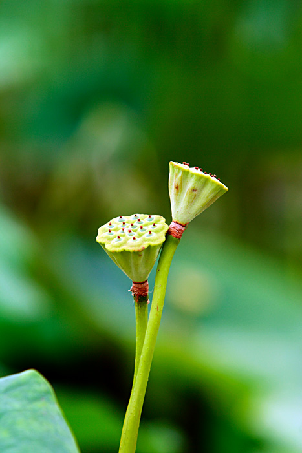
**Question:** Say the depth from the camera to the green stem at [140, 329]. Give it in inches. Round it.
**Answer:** 26 inches.

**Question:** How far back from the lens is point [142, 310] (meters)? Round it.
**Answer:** 0.67 meters.

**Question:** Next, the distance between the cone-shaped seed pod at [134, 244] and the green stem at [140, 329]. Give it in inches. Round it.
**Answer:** 4 inches.

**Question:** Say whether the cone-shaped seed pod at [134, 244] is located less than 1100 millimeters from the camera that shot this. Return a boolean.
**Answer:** True

